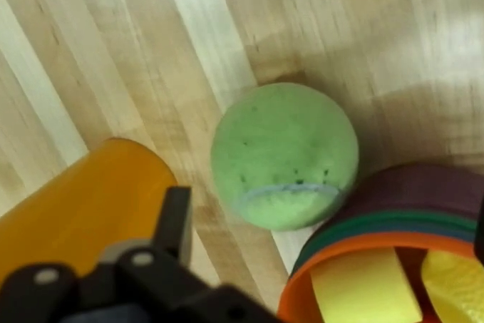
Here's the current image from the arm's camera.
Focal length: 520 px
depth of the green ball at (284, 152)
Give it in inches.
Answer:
8.1 inches
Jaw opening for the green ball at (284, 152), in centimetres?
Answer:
6.1 centimetres
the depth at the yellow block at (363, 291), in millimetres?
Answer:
213 millimetres
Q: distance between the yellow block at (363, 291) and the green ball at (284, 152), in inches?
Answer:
2.6 inches
